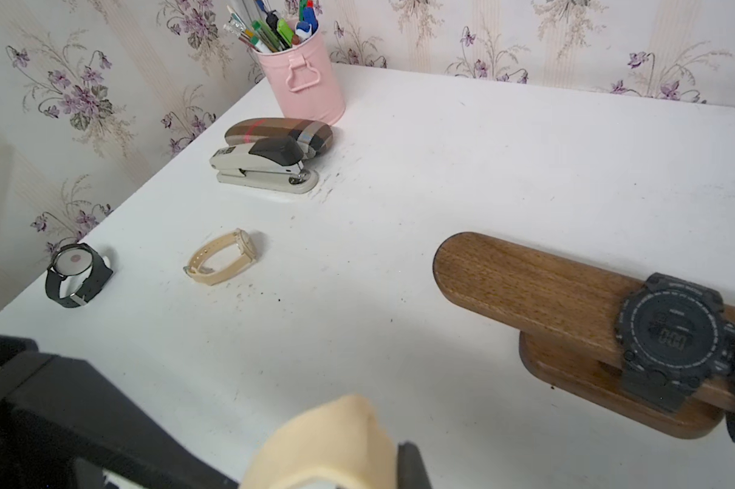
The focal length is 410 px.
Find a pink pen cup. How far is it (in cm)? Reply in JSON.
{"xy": [305, 86], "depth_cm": 53.4}
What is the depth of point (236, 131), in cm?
56.3
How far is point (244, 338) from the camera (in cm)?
39.1
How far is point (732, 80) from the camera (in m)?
0.453
